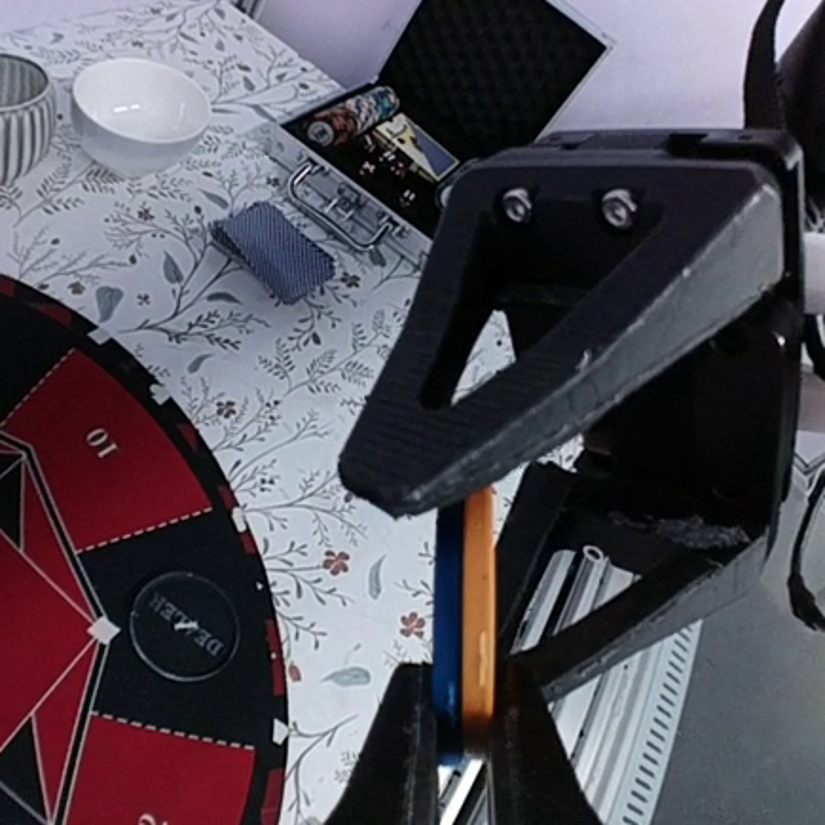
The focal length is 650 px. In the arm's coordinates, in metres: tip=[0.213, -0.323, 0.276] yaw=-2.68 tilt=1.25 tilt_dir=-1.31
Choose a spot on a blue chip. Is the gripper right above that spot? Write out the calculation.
Blue chip: at (448, 617)
Spot straight below the gripper: (183, 771)
Error right in the picture ~ -0.014 m (measured parallel to the ground, though from here the point appears right of the landing spot)
Error up in the picture ~ 0.004 m
Picture right, in the arm's axes = (cos(yaw), sin(yaw)) = (cos(-2.68), sin(-2.68)) = (-0.895, -0.445)
Picture up, in the arm's axes = (-sin(yaw), cos(yaw)) = (0.445, -0.895)
Move = error right * picture right + error up * picture up = -0.014 * (-0.895, -0.445) + 0.004 * (0.445, -0.895) = (0.014, 0.003) m
New position = tip + move = (0.213, -0.323) + (0.014, 0.003) = (0.227, -0.320) m
Distance to move = sqrt(0.014**2 + 0.003**2) = 0.014 m
Lined up (within 0.02 m)? 0.014 < 0.02, so yes
